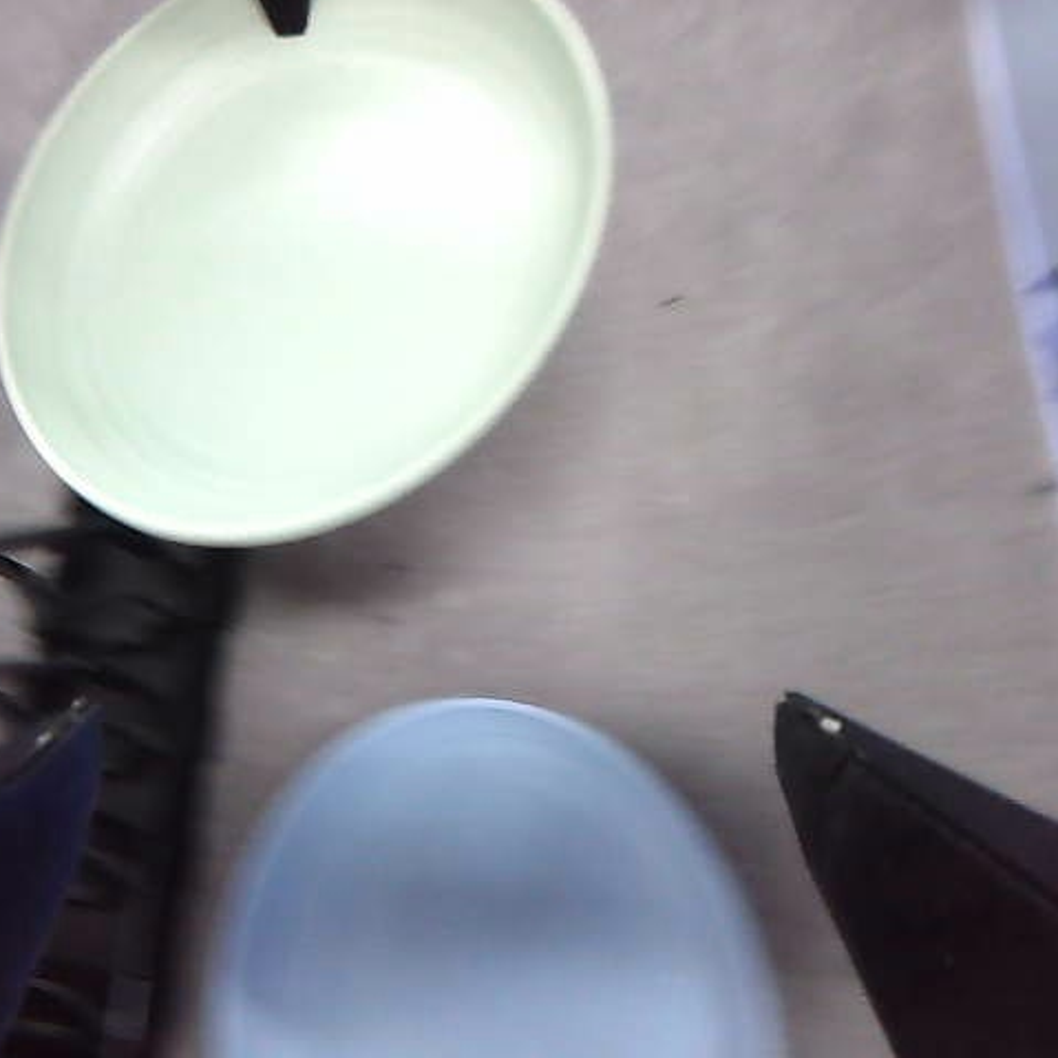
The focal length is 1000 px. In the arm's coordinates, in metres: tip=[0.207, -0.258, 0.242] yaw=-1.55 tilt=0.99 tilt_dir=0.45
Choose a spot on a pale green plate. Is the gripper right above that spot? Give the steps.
Pale green plate: pixel (294, 261)
Where the gripper would land: (853, 929)
Offset right in the picture ≈ -0.116 m
Offset up in the picture ≈ 0.214 m
Picture right, in the arm's axes = (cos(yaw), sin(yaw)) = (cos(-1.55), sin(-1.55)) = (0.021, -1.000)
Picture up, in the arm's axes = (-sin(yaw), cos(yaw)) = (1.000, 0.021)
Move = offset right × picture right + offset up × picture up = -0.116 × (0.021, -1.000) + 0.214 × (1.000, 0.021) = (0.212, 0.120) m
Target = tip + move = (0.207, -0.258) + (0.212, 0.120) = (0.419, -0.138) m
Distance to move = √(0.212² + 0.120²) = 0.244 m
Lined up (within 0.02 m)? 0.244 ≥ 0.02, so no
